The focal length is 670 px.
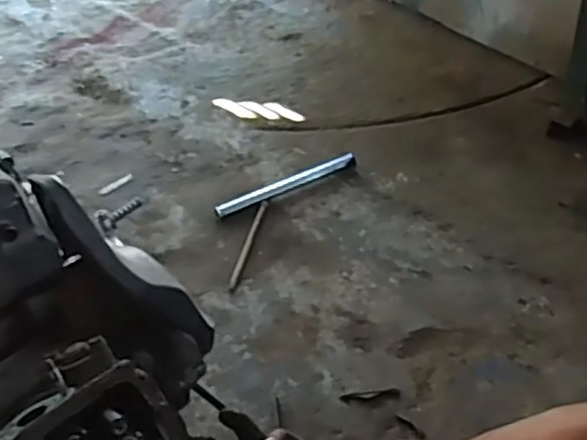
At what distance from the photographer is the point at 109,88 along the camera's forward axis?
6.096ft

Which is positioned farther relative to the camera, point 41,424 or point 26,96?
point 26,96

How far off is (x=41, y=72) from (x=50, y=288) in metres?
1.57

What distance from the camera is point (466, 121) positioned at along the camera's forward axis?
158.5cm

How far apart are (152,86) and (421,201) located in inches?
33.49

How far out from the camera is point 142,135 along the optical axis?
1644mm

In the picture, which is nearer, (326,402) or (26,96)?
(326,402)

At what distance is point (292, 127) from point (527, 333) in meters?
0.78

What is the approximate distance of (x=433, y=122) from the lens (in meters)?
1.58

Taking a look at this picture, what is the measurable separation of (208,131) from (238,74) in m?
0.27

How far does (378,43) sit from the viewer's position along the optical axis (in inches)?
74.40

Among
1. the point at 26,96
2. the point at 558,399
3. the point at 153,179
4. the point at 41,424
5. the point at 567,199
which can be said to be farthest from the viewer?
the point at 26,96

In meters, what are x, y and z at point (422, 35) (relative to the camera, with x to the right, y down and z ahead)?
(0.365, -0.522, 1.896)

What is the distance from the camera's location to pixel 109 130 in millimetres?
1684

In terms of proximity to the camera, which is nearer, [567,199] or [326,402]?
[326,402]

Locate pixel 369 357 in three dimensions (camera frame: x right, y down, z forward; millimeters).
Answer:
(124, 226, 1099)

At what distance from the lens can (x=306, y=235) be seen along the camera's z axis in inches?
52.78

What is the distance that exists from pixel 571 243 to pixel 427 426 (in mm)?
519

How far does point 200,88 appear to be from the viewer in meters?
1.80

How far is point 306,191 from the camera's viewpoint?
1.43 metres

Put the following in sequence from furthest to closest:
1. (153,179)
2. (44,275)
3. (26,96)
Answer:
(26,96) > (153,179) > (44,275)

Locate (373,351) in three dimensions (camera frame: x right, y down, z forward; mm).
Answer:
(132, 219, 1110)

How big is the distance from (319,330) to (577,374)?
1.341ft
